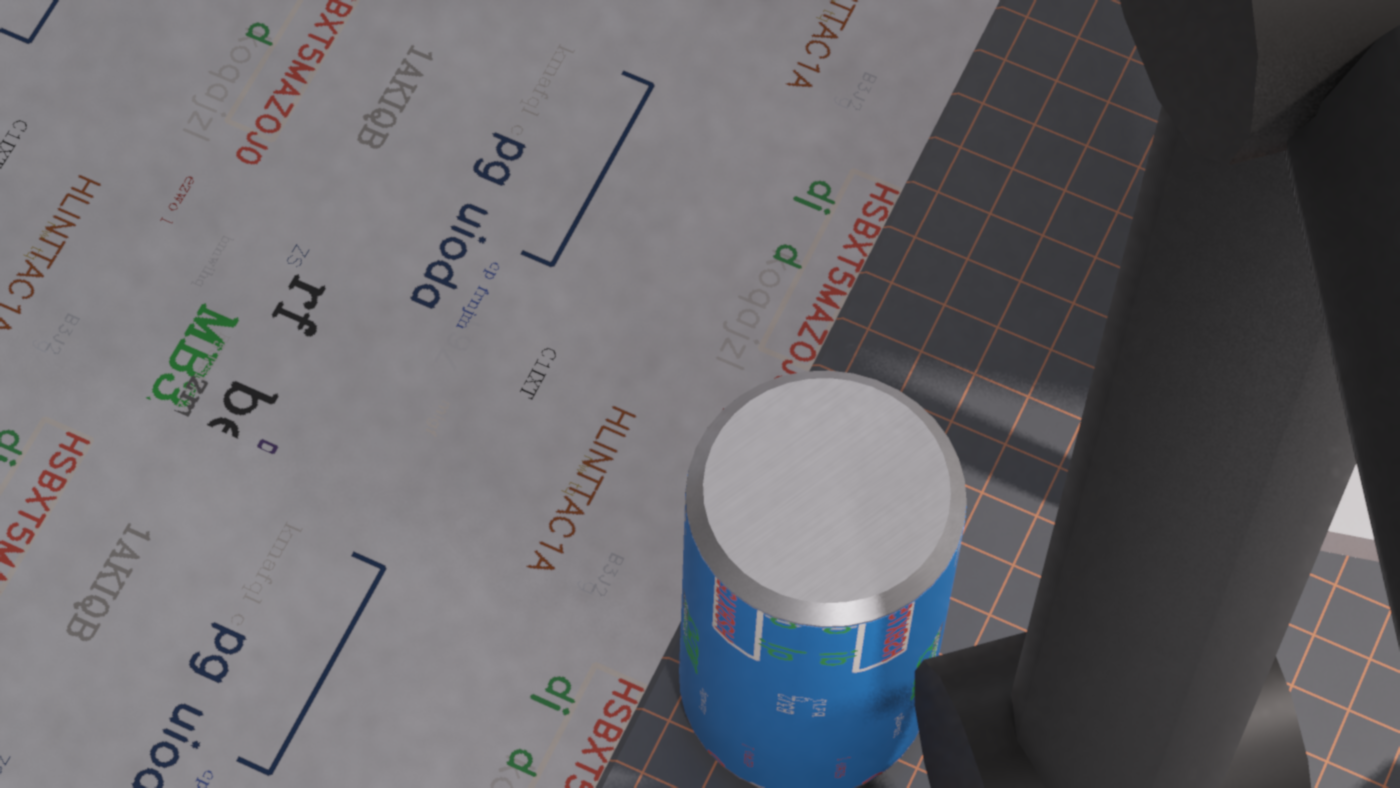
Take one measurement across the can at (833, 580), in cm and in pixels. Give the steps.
Actual span ~ 6.5 cm
Edges: (682, 575), (952, 584)
Apparent span = sqrt((952 - 682)**2 + (584 - 575)**2) = 270 px
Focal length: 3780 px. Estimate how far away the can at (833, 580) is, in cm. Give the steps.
Distance from the camera = focal length * actual span / apparent span = 3780 * 6.5 / 270 = 91.0 cm
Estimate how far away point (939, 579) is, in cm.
88.1
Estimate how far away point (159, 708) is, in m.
1.717
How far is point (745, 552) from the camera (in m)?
0.876
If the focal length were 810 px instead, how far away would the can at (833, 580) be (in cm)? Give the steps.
Distance from the camera = focal length * actual span / apparent span = 810 * 6.5 / 270 = 19.5 cm
